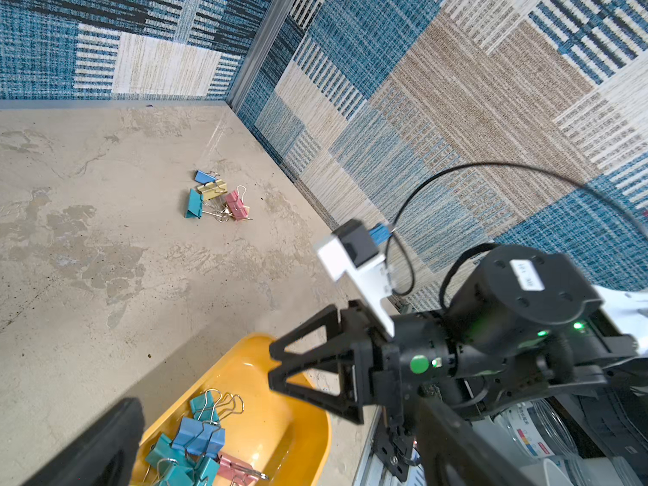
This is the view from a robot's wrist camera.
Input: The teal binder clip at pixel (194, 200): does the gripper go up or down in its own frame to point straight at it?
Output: You'd move down.
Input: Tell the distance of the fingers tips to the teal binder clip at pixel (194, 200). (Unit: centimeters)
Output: My estimate: 44.9 cm.
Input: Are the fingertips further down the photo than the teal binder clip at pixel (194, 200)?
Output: Yes.
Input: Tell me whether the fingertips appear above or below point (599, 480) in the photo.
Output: In the photo, the fingertips are above point (599, 480).
